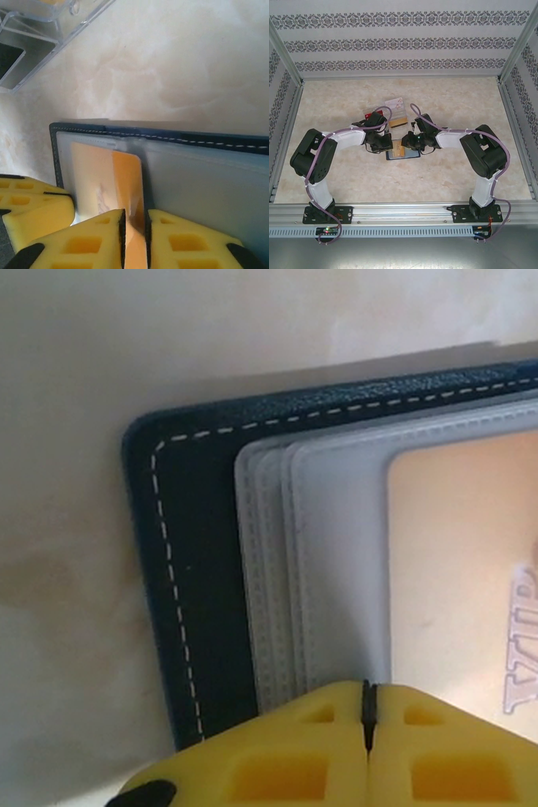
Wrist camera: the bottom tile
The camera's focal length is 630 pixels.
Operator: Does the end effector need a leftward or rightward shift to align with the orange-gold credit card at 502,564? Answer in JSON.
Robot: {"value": "right"}
